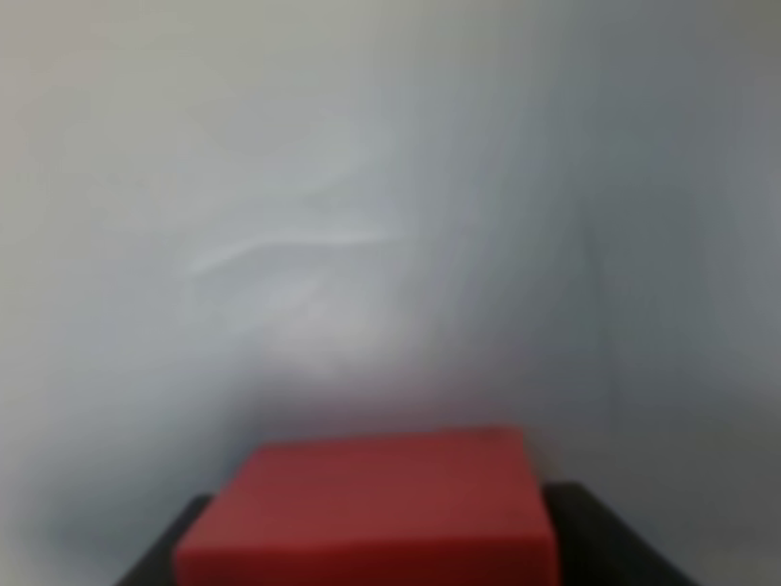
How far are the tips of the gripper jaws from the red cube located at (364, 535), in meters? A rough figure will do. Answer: roughly 0.02 metres
